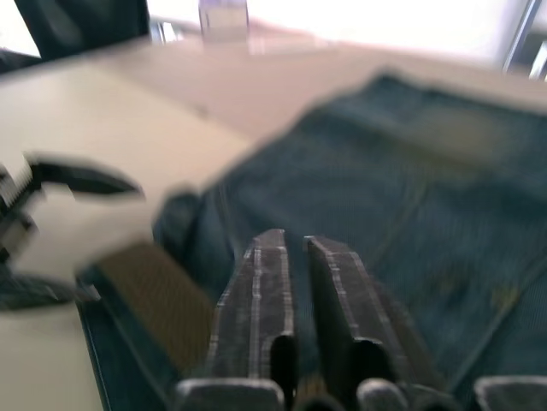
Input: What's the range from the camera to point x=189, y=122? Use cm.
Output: about 44.1 cm
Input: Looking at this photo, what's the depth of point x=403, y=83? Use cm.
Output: about 51.7 cm
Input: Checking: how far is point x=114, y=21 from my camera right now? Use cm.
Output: about 88.1 cm
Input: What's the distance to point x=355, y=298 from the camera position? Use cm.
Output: about 6.6 cm
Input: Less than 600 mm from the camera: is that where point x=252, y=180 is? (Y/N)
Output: Y
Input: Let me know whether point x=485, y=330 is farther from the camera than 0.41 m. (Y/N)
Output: N
